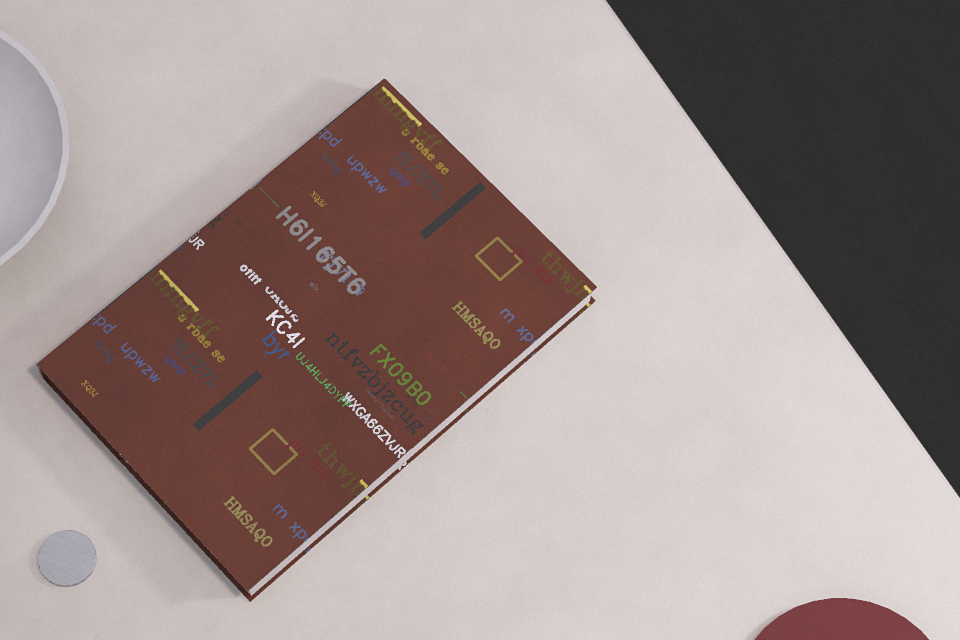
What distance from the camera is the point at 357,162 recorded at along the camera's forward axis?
1.22 meters

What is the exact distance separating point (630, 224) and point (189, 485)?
0.744ft

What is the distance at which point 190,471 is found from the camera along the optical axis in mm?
1167

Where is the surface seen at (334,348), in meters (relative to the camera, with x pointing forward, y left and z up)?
(1.187, 0.062, -0.012)

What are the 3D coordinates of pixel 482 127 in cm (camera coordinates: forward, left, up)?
(124.4, -0.1, 8.6)

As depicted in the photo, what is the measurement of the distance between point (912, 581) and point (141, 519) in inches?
12.80

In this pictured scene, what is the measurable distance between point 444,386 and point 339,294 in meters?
0.06

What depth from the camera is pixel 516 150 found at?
4.068ft

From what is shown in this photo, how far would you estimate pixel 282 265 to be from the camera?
1.20 metres

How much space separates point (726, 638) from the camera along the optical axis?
3.800 ft

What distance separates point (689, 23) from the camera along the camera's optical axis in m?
1.99

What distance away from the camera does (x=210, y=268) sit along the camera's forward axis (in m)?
1.20

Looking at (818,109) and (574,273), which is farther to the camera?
(818,109)

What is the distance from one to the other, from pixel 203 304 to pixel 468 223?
120 millimetres

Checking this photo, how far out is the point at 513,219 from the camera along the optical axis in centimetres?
121.0

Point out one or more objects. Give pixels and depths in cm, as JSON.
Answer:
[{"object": "coin", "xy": [67, 558], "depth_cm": 116.8}]

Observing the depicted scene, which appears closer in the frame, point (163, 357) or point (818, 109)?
point (163, 357)

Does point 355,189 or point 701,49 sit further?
point 701,49
